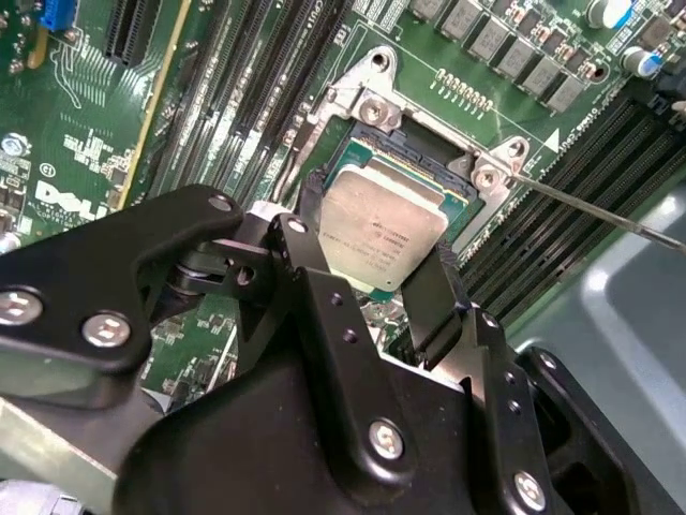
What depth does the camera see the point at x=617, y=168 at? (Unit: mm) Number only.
149
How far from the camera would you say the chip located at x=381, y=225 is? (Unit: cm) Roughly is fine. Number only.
14
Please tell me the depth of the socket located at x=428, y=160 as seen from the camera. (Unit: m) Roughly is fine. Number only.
0.14
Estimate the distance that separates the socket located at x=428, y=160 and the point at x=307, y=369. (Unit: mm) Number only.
94
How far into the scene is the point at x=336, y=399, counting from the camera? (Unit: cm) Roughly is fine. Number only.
7
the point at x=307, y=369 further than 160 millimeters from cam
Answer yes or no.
No.
